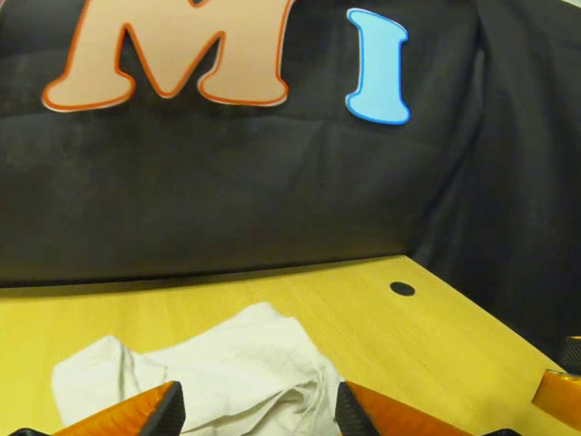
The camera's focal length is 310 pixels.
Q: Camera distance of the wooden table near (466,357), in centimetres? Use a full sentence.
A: The depth of the wooden table near (466,357) is 36.6 centimetres.
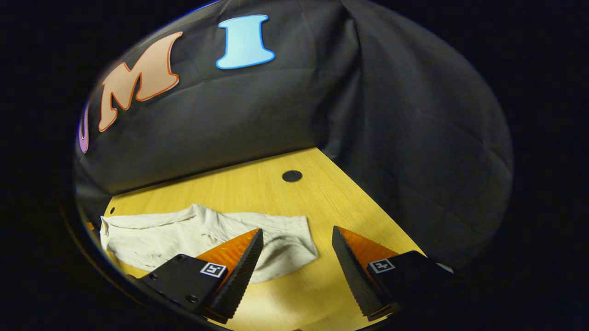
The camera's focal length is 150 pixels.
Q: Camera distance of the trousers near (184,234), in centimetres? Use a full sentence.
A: The depth of the trousers near (184,234) is 21.6 centimetres.
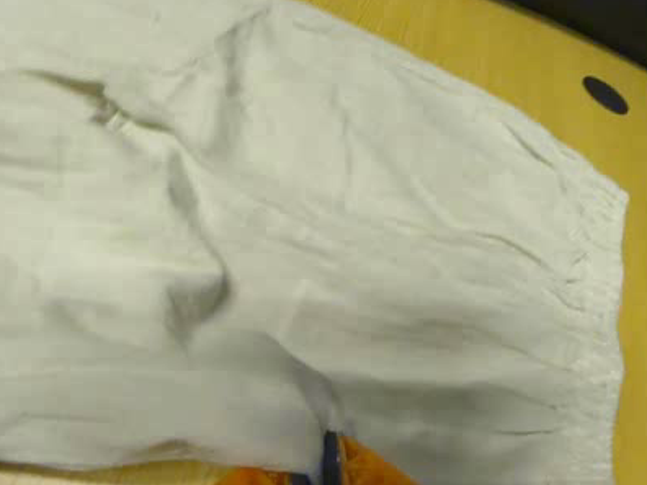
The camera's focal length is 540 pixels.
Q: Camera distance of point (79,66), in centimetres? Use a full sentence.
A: The depth of point (79,66) is 26.4 centimetres.
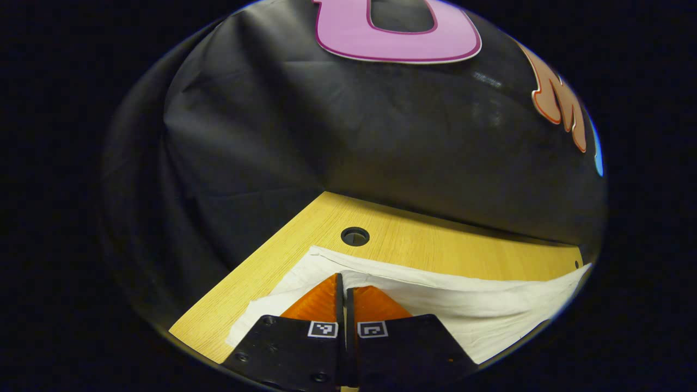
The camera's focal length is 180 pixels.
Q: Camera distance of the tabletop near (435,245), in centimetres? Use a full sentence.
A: The depth of the tabletop near (435,245) is 26.7 centimetres.
